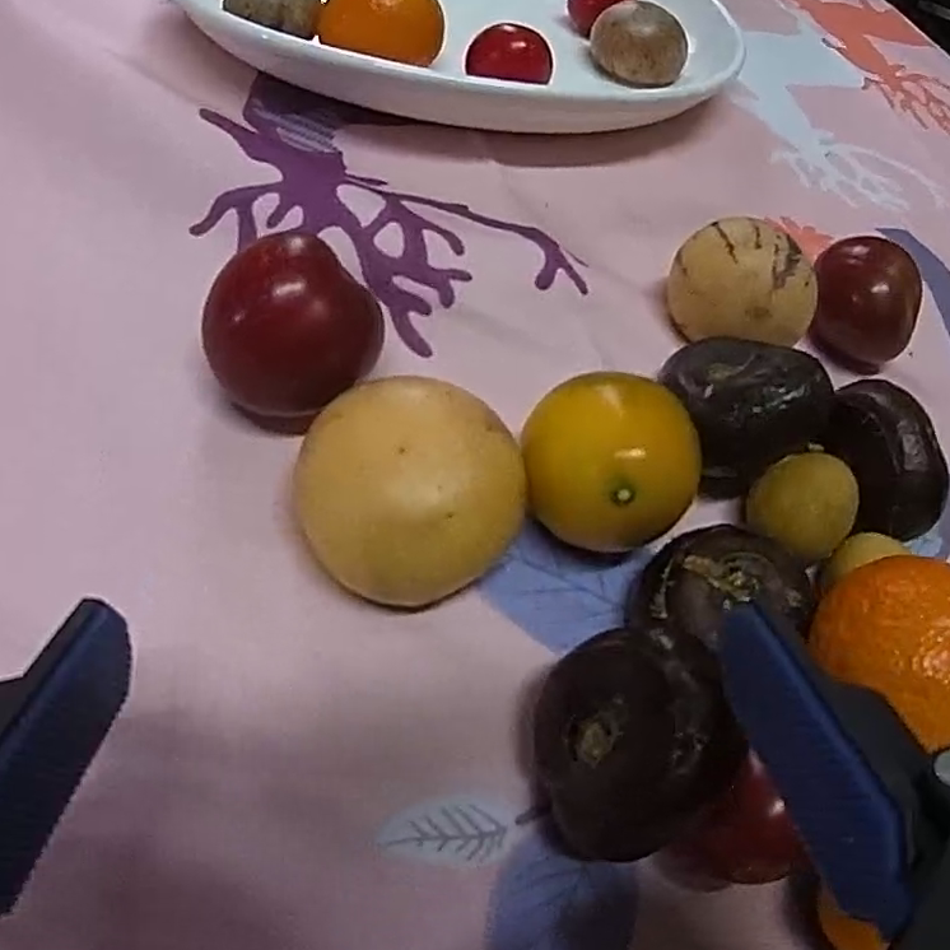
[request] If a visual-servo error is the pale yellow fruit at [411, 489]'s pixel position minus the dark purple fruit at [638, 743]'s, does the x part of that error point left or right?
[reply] left
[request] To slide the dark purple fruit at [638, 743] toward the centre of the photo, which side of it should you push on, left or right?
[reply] right
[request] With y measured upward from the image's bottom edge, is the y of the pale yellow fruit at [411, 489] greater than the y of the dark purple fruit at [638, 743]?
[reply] yes
